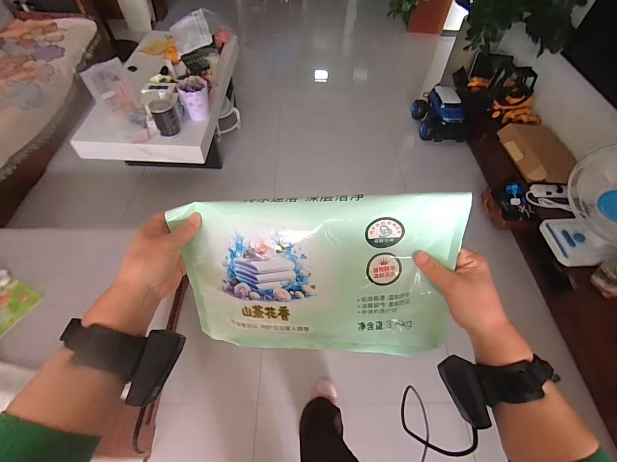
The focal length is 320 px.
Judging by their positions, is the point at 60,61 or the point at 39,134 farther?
the point at 60,61

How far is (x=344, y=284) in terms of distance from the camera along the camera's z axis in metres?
0.37

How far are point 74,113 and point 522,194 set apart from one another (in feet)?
8.75

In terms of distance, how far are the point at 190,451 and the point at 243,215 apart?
1123 millimetres

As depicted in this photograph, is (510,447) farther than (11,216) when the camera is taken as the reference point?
No

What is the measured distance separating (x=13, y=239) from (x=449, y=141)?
2274 millimetres

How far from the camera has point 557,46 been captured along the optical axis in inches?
64.73

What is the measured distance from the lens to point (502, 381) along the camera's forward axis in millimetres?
325

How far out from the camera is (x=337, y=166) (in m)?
2.26

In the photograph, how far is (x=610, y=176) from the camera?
3.626ft

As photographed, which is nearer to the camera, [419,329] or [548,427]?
[548,427]

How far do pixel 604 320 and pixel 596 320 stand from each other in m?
0.03

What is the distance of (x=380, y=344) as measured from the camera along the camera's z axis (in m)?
0.42

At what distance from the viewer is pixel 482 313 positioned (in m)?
0.33

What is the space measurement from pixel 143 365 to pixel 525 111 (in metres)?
2.19

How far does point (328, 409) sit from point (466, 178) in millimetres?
1564

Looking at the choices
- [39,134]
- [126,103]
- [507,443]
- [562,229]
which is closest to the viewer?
[507,443]

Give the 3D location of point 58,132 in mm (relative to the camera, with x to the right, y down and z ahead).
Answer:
(-1491, -590, 1882)

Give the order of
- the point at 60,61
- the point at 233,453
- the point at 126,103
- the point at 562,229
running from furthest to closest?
the point at 60,61 > the point at 126,103 > the point at 562,229 > the point at 233,453

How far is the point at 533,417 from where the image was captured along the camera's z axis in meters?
0.31

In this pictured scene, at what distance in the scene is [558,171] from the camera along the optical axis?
5.181ft

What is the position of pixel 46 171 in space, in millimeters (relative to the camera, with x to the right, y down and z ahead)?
(-1508, -341, 1818)

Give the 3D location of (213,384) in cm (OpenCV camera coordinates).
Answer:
(-36.6, 59.4, 122.3)
